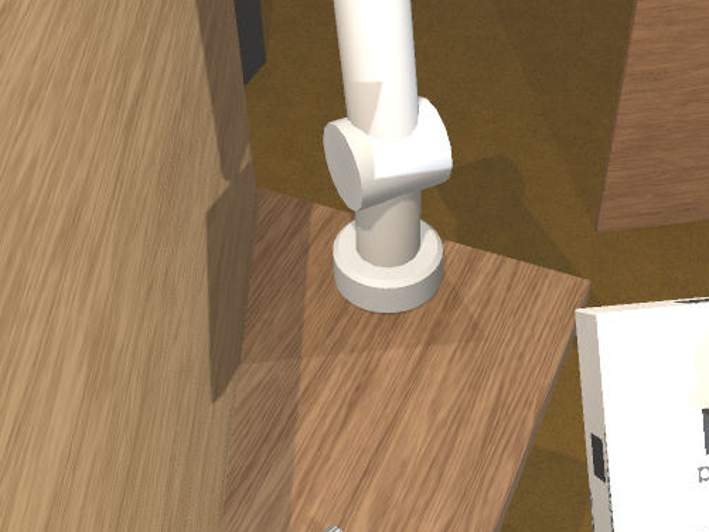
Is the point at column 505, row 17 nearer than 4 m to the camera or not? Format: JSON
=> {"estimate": true}
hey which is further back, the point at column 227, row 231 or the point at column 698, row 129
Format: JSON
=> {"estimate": "point at column 698, row 129"}
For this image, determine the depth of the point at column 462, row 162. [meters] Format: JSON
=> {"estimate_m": 2.34}
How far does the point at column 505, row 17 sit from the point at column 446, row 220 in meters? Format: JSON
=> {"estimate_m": 0.78}
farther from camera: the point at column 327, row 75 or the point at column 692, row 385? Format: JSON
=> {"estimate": "point at column 327, row 75"}
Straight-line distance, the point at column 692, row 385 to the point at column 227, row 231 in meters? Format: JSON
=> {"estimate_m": 0.41}
